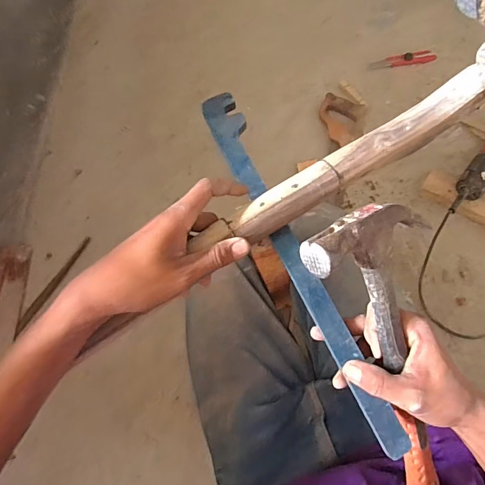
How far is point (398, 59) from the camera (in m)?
1.046
